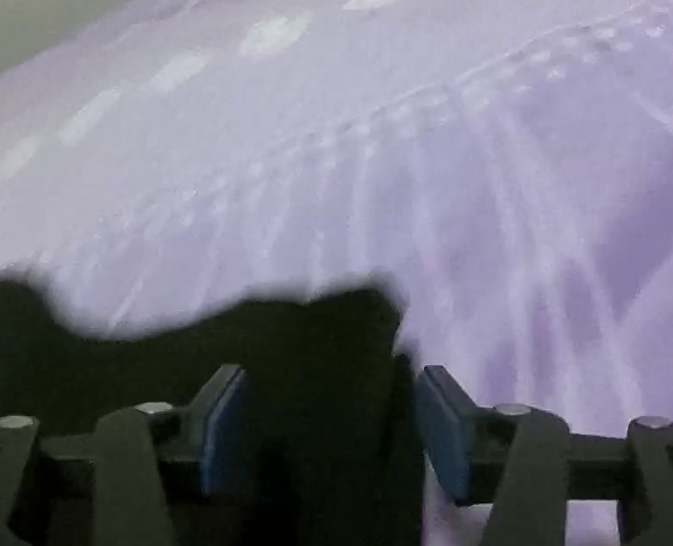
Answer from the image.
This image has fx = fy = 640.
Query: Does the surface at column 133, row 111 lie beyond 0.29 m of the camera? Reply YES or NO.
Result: YES.
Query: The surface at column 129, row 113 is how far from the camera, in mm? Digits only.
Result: 529
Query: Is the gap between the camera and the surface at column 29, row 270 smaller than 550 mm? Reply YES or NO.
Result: YES.
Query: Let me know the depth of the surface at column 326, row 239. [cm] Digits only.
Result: 29.7
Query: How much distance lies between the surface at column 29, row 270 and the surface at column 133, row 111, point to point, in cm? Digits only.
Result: 19.8
